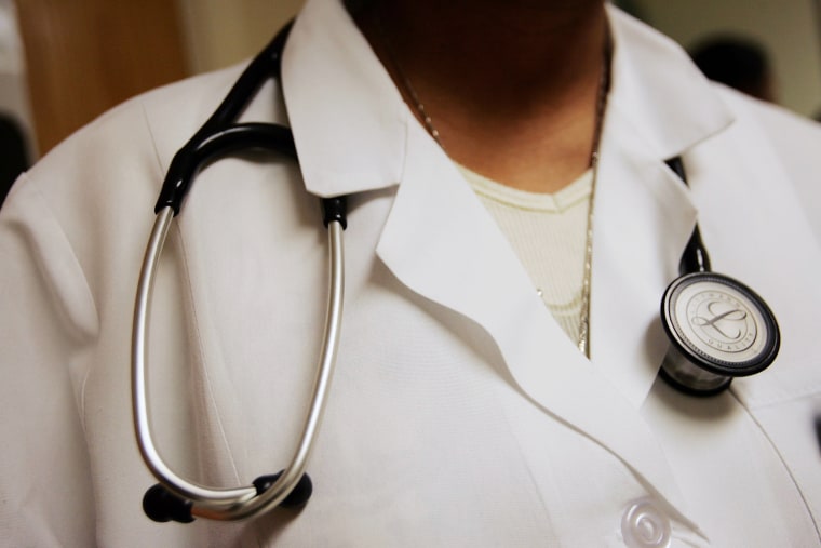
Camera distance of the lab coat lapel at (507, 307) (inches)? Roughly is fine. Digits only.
12

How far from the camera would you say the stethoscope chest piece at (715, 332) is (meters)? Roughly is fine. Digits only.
0.31

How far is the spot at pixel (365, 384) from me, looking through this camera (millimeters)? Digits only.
291

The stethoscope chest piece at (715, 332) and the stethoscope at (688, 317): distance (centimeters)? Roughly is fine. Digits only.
1

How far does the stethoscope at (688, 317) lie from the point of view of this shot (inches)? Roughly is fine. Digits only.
12

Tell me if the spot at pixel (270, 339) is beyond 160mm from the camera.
Yes.

